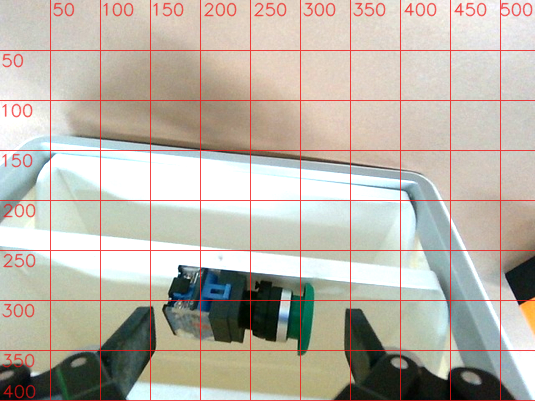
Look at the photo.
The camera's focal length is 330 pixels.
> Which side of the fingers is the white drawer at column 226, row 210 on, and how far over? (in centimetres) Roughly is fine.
Left: 2 cm
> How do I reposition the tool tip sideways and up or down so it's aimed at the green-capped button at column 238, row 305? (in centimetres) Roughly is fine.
Left: 1 cm; up: 1 cm
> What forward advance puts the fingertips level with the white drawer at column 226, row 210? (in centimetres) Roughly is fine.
About 9 cm
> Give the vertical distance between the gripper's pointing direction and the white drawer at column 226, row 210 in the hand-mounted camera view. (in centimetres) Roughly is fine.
Up: 5 cm
